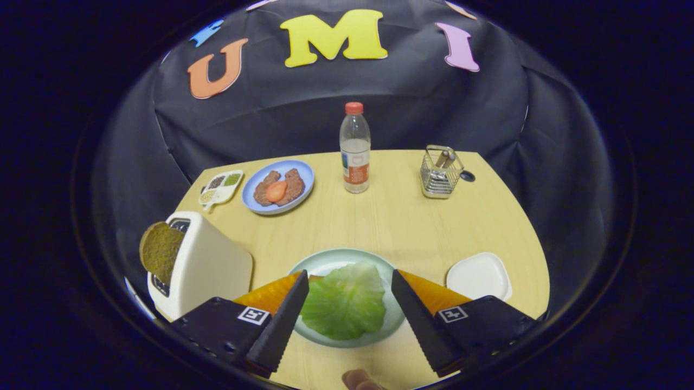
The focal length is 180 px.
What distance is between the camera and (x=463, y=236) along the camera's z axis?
1.027 ft

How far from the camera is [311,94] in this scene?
51.0 centimetres

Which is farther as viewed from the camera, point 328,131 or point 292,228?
point 328,131

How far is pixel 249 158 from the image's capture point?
0.67 m

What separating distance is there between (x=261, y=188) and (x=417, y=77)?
673mm

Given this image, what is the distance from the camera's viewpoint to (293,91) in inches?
19.41

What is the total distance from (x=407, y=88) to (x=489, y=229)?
23.10 inches

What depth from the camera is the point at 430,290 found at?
0.312ft

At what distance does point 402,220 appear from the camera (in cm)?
36.4

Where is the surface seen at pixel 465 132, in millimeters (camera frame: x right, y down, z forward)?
(506, -339, 604)

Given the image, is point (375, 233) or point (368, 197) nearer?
point (375, 233)

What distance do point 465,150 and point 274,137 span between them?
2.812 ft

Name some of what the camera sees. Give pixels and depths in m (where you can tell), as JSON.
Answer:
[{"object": "wire rack", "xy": [440, 173]}, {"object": "brown slice", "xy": [160, 252]}, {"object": "bottle", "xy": [355, 149], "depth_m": 0.329}, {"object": "greens", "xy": [344, 300], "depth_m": 0.217}, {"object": "small sauce dish", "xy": [221, 187], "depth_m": 0.443}, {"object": "blue plate", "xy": [306, 179], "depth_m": 0.460}]

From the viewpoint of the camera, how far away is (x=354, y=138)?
0.31m

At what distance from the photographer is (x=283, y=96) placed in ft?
1.65

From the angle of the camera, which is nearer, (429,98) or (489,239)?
(489,239)

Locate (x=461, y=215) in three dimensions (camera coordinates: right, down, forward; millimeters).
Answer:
(260, 48, 355)

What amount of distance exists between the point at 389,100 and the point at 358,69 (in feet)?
0.60
